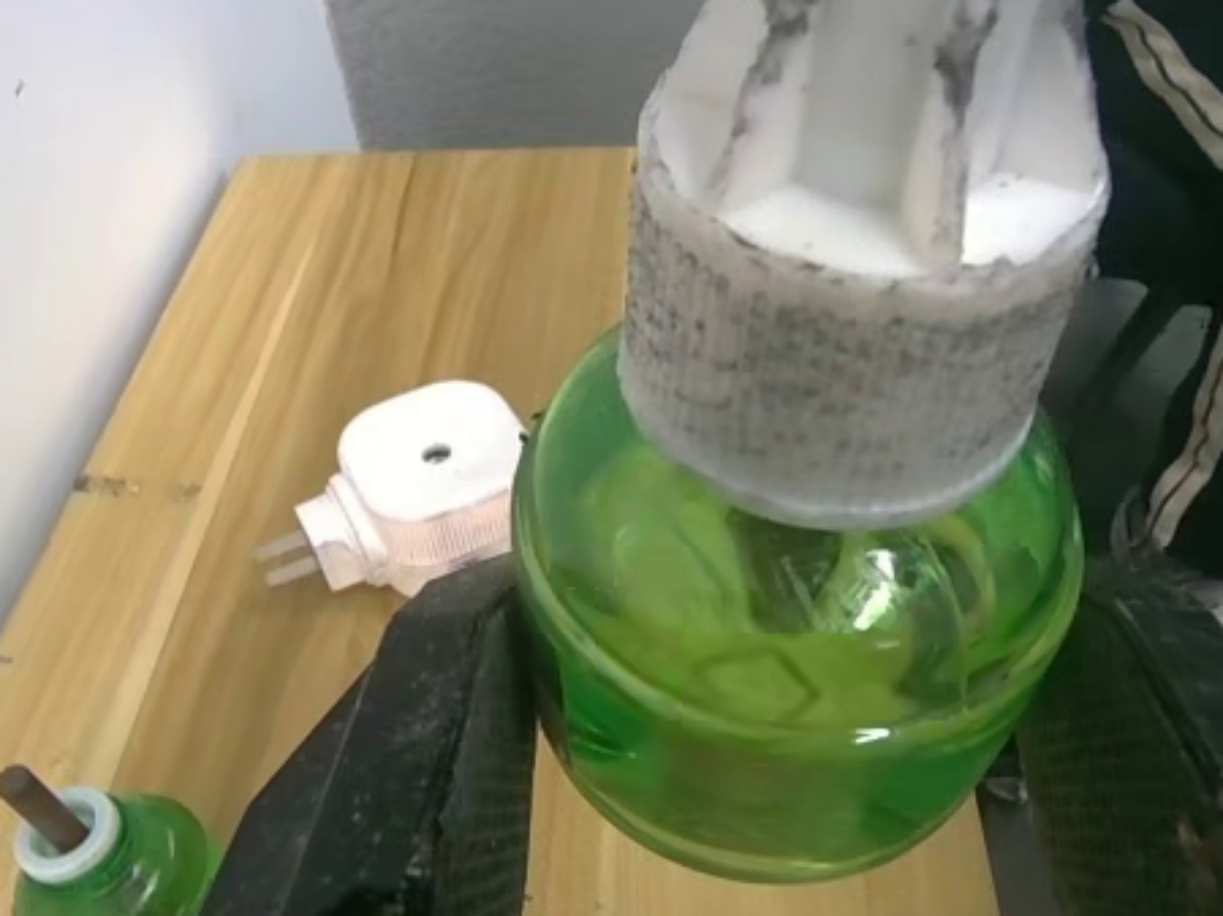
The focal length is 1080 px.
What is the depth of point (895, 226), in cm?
5.5
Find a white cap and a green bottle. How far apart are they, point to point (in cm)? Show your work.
White cap: pixel (414, 509), depth ≈ 32.2 cm
Green bottle: pixel (775, 699), depth ≈ 7.0 cm
Offset in the image plane ≈ 8.5 cm
Depth offset = 32.2 - 7.0 = 25.2 cm
Distance = sqrt(offset in the image plane^2 + depth offset^2) = sqrt(8.5^2 + 25.2^2) = 26.6 cm
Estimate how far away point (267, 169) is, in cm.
53.9
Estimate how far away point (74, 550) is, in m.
0.359
